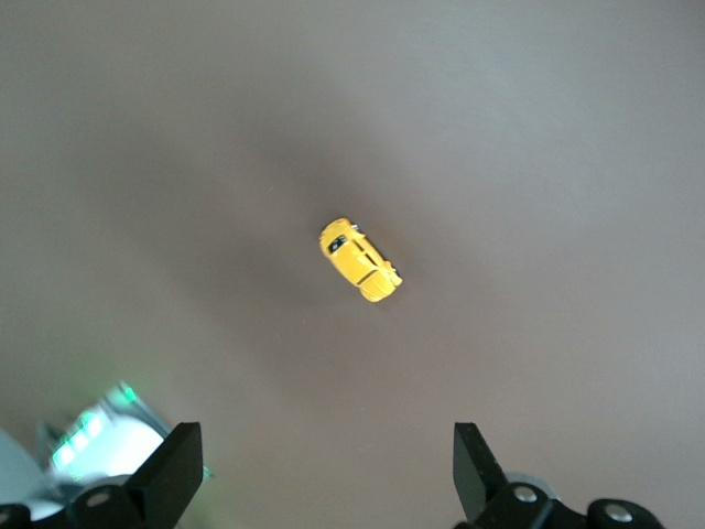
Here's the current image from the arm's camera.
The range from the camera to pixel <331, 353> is 555 millimeters.
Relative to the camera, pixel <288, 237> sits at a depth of 511 millimeters.
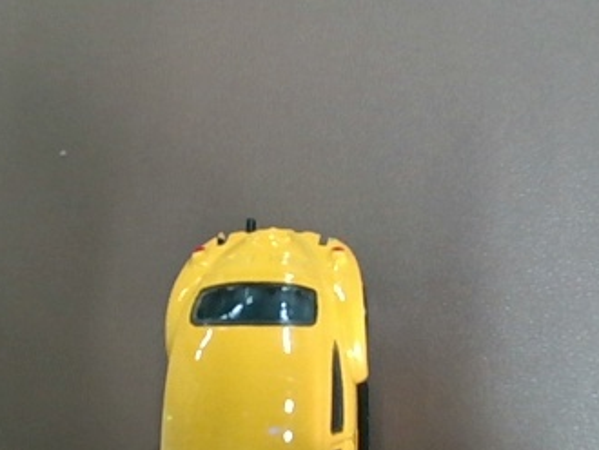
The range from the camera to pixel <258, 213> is 179 millimeters.
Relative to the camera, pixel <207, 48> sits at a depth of 190 millimeters.
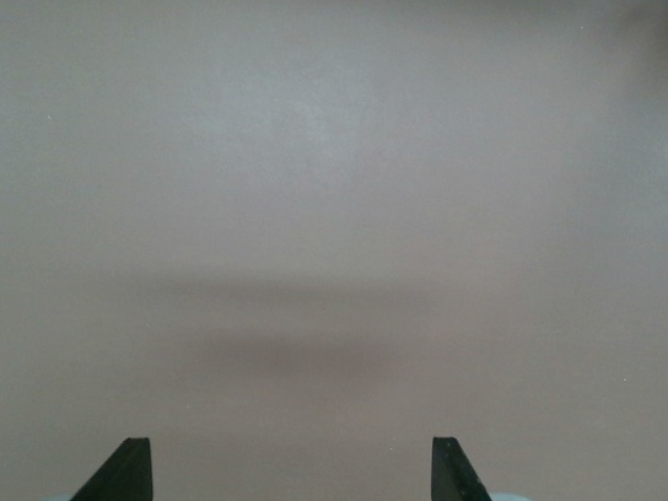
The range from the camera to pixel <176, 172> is 599 millimeters.
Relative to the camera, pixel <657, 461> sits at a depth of 696 millimeters.
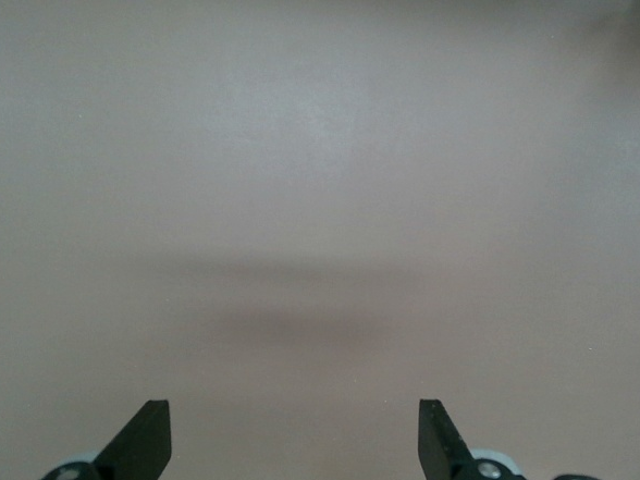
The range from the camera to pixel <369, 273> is 635 millimeters.
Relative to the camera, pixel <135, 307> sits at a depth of 629 millimeters.
